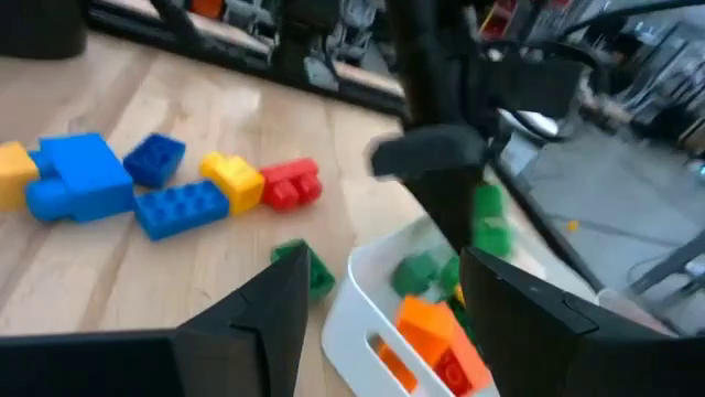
(1) Need the farther of point x=349, y=165 and point x=58, y=224 from the camera.
Solution: point x=349, y=165
(2) If you stretched a string from point x=142, y=180 straight to point x=58, y=224, how long would it be (inches)?
Solution: around 2.6 in
(3) i need the depth for point x=236, y=77
In inches, please.
Solution: around 20.2 in
(4) Camera-to-point x=172, y=148 range (inches)?
Solution: around 12.5 in
(5) What's the camera's distance to point x=142, y=180 (inches)?
Solution: around 11.6 in
(6) Let me know the depth of point x=626, y=83. In inches, please.
Solution: around 185.6 in
(7) Camera distance of point x=427, y=242 (inches)?
Solution: around 12.5 in
